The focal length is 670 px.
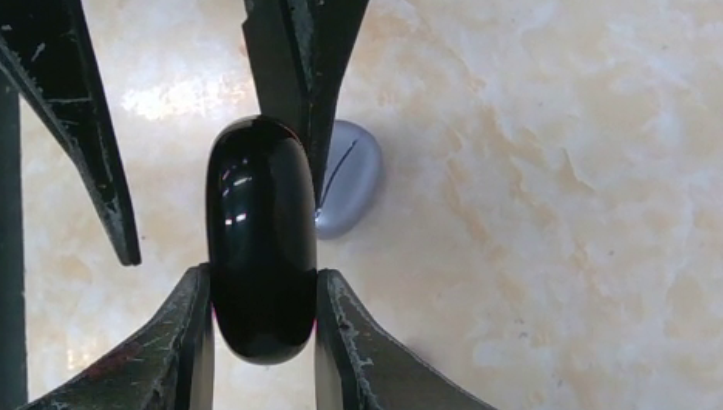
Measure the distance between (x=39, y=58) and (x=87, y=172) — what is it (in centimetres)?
2.9

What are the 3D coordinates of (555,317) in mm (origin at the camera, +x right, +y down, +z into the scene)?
(96, 56, 347)

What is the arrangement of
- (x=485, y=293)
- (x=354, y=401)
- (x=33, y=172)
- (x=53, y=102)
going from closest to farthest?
(x=354, y=401) < (x=53, y=102) < (x=485, y=293) < (x=33, y=172)

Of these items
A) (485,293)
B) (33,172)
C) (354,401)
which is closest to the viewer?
(354,401)

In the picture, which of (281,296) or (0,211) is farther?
(0,211)

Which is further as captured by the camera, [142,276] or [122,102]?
[122,102]

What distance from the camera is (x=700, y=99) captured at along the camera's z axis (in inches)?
14.50

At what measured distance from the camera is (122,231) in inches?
6.03

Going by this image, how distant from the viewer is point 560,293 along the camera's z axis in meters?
0.349

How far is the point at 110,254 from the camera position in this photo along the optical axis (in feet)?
1.189

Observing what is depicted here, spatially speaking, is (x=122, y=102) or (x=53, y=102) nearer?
(x=53, y=102)

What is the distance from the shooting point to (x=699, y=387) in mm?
337

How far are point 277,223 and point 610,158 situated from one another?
276mm

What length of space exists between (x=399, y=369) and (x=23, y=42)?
8.8cm

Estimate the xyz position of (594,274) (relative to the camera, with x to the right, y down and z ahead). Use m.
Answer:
(0.116, 0.035, 0.351)

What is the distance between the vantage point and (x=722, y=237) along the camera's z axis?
35.2 centimetres

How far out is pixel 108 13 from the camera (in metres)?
0.396

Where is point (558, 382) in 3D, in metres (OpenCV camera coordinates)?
(0.095, 0.087, 0.340)

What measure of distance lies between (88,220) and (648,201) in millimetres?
301

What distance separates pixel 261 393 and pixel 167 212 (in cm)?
11.2

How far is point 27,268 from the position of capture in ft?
1.187

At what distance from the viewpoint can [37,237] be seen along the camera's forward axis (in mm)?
366

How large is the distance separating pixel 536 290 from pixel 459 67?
12.7cm
